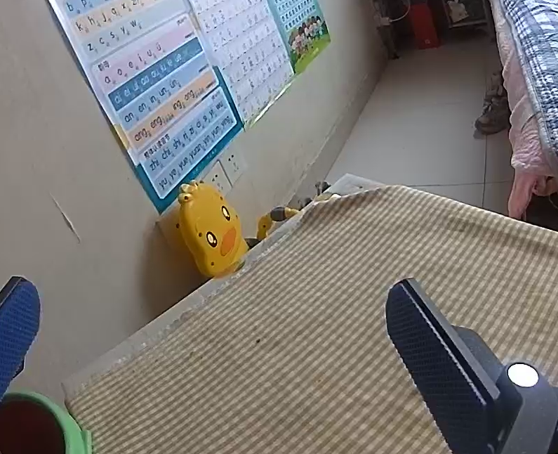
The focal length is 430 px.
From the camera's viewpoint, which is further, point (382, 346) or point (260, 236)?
point (260, 236)

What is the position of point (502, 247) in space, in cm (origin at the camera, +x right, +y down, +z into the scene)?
(26.0, 3.1, 45.5)

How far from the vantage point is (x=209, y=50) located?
3.407 ft

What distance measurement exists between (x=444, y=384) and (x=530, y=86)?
722 mm

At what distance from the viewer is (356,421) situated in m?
0.36

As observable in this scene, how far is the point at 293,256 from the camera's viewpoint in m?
0.58

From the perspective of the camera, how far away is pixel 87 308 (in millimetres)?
768

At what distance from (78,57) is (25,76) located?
0.13 metres

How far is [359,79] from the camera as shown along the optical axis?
1.95 metres

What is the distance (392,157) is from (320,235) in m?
1.07

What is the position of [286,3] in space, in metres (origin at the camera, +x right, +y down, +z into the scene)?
(0.043, -0.773, 1.369)

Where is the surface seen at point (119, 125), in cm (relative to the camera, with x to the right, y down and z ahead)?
(-32.2, -20.3, 81.6)

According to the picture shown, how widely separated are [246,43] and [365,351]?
101.7 cm

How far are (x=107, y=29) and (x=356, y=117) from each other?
1.32m

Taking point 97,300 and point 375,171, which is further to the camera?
point 375,171

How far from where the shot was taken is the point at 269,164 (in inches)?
50.74

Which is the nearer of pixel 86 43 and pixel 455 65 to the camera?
pixel 86 43

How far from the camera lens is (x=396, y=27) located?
2.30 m

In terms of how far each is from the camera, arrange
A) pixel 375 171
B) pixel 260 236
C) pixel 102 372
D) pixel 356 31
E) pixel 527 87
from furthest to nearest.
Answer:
pixel 356 31 → pixel 375 171 → pixel 260 236 → pixel 527 87 → pixel 102 372

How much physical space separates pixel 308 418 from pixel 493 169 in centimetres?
116.5

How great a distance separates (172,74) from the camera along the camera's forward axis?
93.3 cm

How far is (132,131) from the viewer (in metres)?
0.84

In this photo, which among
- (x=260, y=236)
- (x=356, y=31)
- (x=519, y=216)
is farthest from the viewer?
(x=356, y=31)
